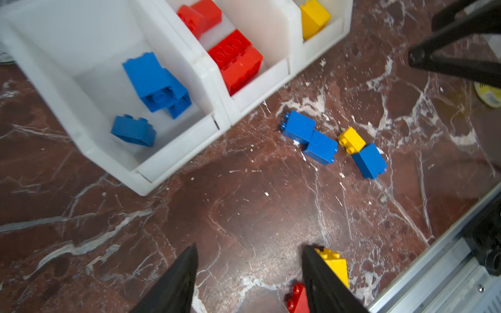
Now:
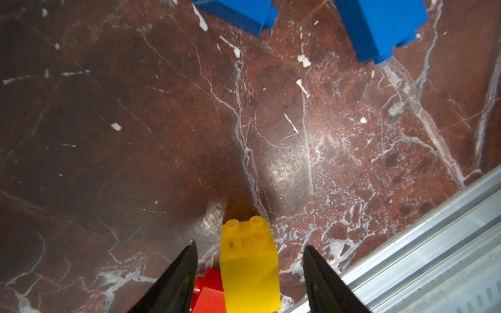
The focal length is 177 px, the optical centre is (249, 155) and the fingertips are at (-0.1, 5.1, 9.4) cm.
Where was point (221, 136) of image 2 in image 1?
[309, 203]
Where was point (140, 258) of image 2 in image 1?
[263, 269]
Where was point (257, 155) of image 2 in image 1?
[325, 214]
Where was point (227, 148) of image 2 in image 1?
[311, 209]
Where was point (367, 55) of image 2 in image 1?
[367, 175]
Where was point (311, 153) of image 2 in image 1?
[348, 216]
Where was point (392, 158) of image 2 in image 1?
[387, 224]
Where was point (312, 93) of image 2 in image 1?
[346, 188]
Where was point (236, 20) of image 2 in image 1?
[316, 158]
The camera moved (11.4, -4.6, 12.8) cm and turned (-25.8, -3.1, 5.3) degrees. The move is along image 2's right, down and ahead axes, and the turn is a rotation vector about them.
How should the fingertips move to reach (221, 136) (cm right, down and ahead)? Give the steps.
In image 1: (309, 203)
Lens distortion: small
Without the rotation = (309, 203) rotated by (25.8, 3.1, -5.3) degrees = (320, 116)
Disparity in x = 320 − 221 = 99 px
Pixels from centre = 320 − 249 = 71 px
Depth = (focal length × move right − pixels from centre × move ahead) / disparity = (177 × 11.4 − 71 × 12.8) / 99 = (2017.8 − 908.8) / 99 = 1109 / 99 = 11.2 cm
Right of the camera = (x − centre x) × depth / focal length = (221 − 249) × 11.2 / 177 = -1.8 cm
Down from the camera = (y − centre y) × depth / focal length = (136 − 155) × 11.2 / 177 = -1.2 cm
Offset = (right, down, depth) − fingertips = (-1.8, -1.2, 11.2) − (-0.1, 5.1, 9.4) = (-1.7, -6.3, 1.8) cm
Would closing now pinch that exact spot? no
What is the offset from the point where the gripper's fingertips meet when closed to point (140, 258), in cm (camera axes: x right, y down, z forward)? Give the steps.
In image 1: (263, 269)
Lens distortion: small
Without the rotation = (263, 269) rotated by (25.8, 3.1, -5.3) degrees = (276, 175)
Disparity in x = 276 − 140 = 136 px
Pixels from centre = 276 − 249 = 27 px
Depth = (focal length × move right − pixels from centre × move ahead) / disparity = (177 × 11.4 − 27 × 12.8) / 136 = (2017.8 − 345.6) / 136 = 1672.2 / 136 = 12.3 cm
Right of the camera ≈ -7.7 cm
Down from the camera ≈ 6.8 cm
Offset = (right, down, depth) − fingertips = (-7.7, 6.8, 12.3) − (-0.1, 5.1, 9.4) = (-7.6, 1.7, 2.9) cm
Would closing now pinch that exact spot? no
